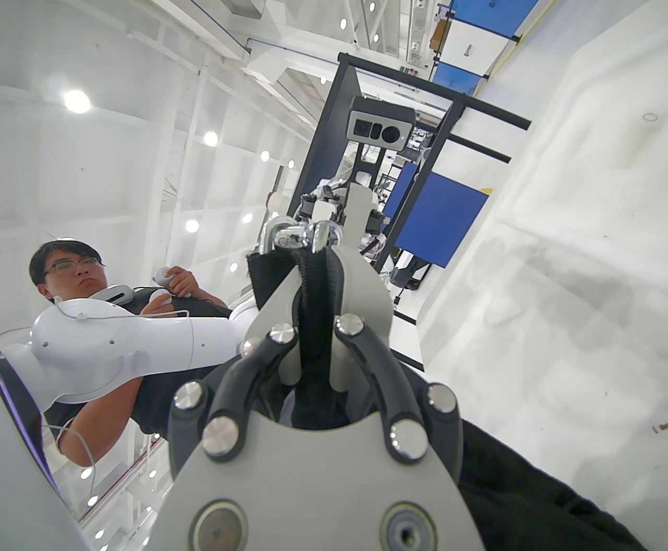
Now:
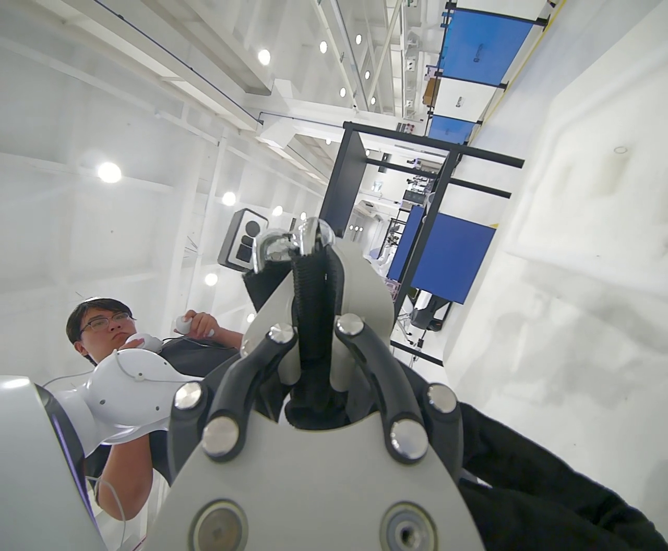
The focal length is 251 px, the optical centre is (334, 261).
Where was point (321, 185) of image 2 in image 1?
[311, 130]
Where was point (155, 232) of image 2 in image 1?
[129, 171]
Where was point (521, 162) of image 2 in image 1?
[527, 122]
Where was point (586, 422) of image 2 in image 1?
[558, 405]
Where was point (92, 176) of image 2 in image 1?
[58, 105]
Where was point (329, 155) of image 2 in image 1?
[322, 96]
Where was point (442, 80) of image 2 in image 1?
[453, 23]
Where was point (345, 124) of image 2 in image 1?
[341, 56]
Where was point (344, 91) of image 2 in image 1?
[345, 23]
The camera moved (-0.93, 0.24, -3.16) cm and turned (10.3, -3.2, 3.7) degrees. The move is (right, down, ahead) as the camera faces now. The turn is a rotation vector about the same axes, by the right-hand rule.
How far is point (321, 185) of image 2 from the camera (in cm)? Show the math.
In image 1: (311, 130)
Lens distortion: small
Without the rotation = (311, 130) rotated by (-10.3, 3.2, -3.7) degrees = (320, 185)
Shift in x = 320 - 321 = -1 px, too small to triangulate
Estimated depth ≈ 620.8 cm
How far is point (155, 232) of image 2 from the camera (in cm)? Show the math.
In image 1: (129, 171)
Lens distortion: too large to triangulate
Estimated depth ≈ 333.9 cm
